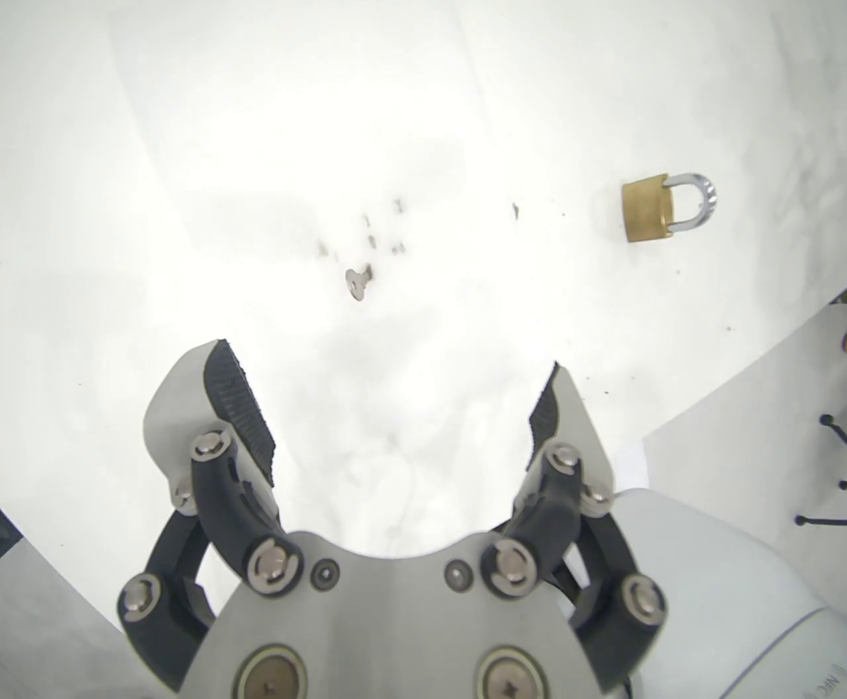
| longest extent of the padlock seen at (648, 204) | 2.3 inches |
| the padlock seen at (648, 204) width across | 1.6 inches |
